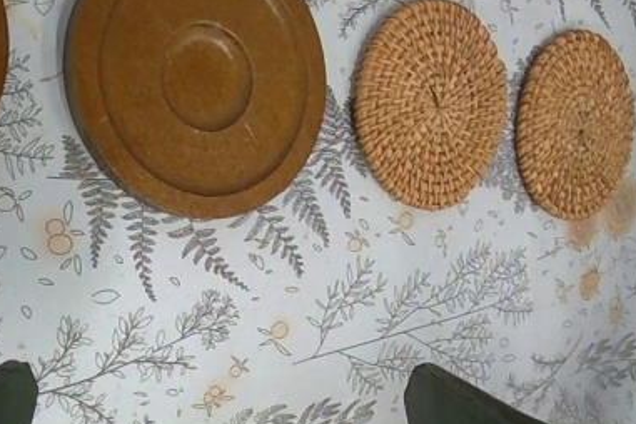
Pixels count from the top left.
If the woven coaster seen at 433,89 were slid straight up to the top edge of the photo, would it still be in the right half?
yes
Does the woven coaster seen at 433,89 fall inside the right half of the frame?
yes
